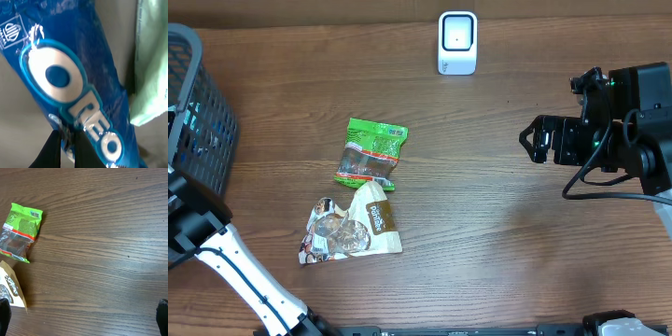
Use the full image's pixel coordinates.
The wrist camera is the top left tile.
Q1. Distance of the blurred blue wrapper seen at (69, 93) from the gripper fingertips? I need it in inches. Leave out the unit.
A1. 1.4

